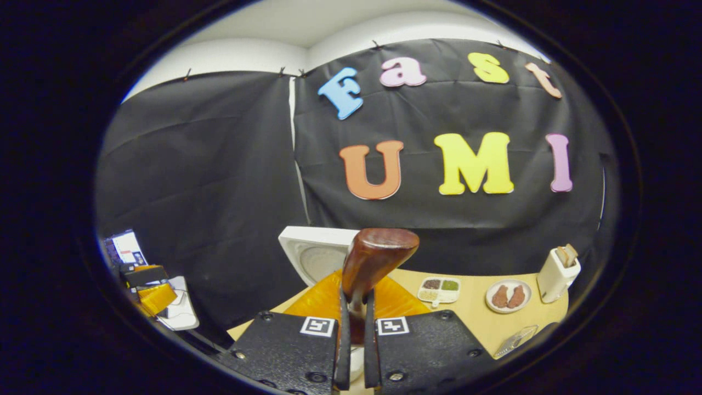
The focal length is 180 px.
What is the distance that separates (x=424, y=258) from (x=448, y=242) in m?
0.147

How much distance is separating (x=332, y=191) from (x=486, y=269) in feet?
2.969

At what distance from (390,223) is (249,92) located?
4.367 ft

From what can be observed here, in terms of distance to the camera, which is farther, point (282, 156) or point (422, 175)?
point (282, 156)

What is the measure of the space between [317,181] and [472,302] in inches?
36.80

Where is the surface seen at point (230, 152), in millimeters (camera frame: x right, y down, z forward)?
(-783, -357, 891)

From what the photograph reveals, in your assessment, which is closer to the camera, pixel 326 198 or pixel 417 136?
pixel 417 136

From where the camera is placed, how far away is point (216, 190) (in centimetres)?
84.3

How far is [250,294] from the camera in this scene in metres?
0.915

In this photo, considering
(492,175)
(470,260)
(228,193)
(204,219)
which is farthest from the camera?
(228,193)

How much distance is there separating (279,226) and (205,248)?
0.526m

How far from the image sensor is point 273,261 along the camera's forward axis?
108.2 cm

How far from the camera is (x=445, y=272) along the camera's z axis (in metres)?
0.710

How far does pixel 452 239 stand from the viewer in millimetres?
683

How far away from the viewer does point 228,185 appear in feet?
2.986

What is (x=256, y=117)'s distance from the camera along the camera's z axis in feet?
2.919

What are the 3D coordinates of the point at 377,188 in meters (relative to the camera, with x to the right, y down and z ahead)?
(0.117, -0.065, 0.822)

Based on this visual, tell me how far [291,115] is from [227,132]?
0.455m

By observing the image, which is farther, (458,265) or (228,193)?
(228,193)

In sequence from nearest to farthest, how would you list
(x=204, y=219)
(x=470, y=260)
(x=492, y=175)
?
(x=492, y=175), (x=470, y=260), (x=204, y=219)

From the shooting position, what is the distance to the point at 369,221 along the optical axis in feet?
2.823

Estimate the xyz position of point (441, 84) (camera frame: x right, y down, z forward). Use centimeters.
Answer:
(42.1, -62.4, 56.8)

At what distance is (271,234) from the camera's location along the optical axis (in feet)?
3.343
